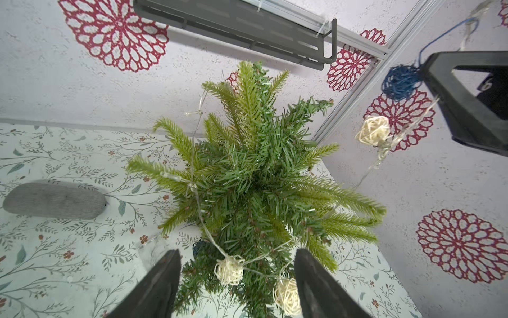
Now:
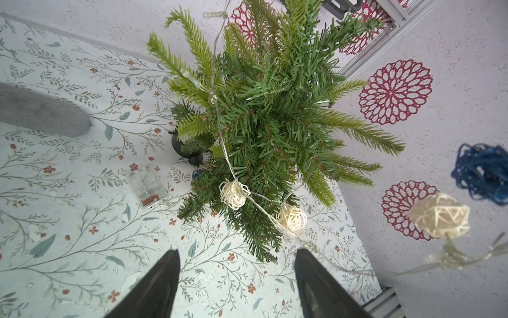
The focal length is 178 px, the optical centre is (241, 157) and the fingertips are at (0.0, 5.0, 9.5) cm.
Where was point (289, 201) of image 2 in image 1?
[288, 269]
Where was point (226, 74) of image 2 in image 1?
[206, 160]
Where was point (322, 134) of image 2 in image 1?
[301, 205]
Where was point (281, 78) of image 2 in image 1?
[253, 158]
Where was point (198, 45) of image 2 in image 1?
[179, 142]
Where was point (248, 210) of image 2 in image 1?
[248, 282]
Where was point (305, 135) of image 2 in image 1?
[285, 207]
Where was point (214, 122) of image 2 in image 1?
[197, 208]
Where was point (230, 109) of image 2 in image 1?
[211, 192]
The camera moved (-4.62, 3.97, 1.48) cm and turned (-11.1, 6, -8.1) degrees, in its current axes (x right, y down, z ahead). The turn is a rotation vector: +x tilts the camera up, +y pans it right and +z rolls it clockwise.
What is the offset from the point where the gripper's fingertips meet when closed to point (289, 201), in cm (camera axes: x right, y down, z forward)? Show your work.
Match in image 1: (288, 269)
Lens distortion: small
Corrected for the turn = (288, 269) rotated by (11.1, -6, 8.1) degrees = (253, 228)
Disparity in x = 253 - 289 = -36 px
Pixels from centre = 253 - 241 = 12 px
Depth = (focal length * move right - pixels from centre * move ahead) / disparity = (178 * (-4.62) - 12 * 1.48) / (-36) = (-822.36 - 17.76) / (-36) = -840.12 / (-36) = 23.3 cm
Right of the camera ~ 6.2 cm
Down from the camera ~ 5.3 cm
From the fingertips = (right, down, depth) - fingertips = (6.2, 5.3, 23.3) - (0.0, 5.0, 9.5) = (6.2, 0.3, 13.8) cm
Would the fingertips close on that exact spot? no
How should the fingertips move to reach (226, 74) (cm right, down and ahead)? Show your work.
Match in image 1: (206, 160)
Lens distortion: small, but non-square pixels can throw off triangulation
Depth by eye ~ 19.5 cm
Right of the camera ~ -1.7 cm
Down from the camera ~ -8.5 cm
From the fingertips = (right, down, depth) - fingertips = (-1.7, -8.5, 19.5) - (0.0, 5.0, 9.5) = (-1.7, -13.5, 10.0) cm
Would the fingertips close on that exact spot? no
